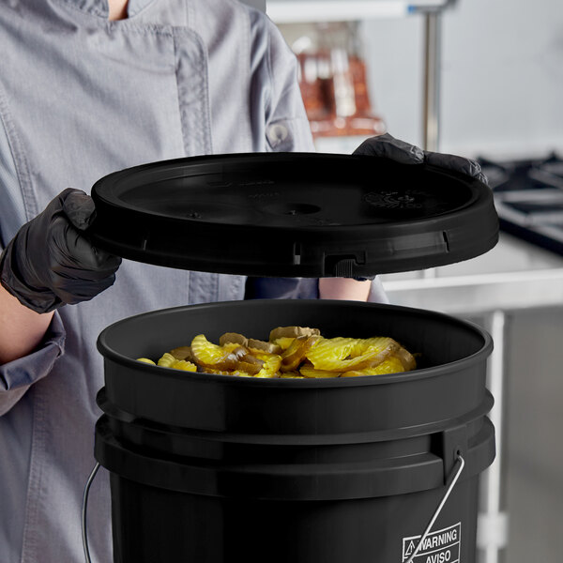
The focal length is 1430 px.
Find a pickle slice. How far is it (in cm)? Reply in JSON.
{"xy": [351, 353], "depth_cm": 117.5}
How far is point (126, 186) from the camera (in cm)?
114.6
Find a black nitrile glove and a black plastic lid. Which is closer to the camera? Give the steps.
Black nitrile glove: pixel (417, 158), depth ≈ 122.0 cm
Black plastic lid: pixel (293, 215), depth ≈ 109.7 cm
Depths: 109.7 < 122.0
Closer to the camera: black plastic lid
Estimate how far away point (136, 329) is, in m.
1.171
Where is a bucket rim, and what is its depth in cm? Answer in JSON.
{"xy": [305, 381], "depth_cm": 101.6}
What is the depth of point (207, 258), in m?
0.998
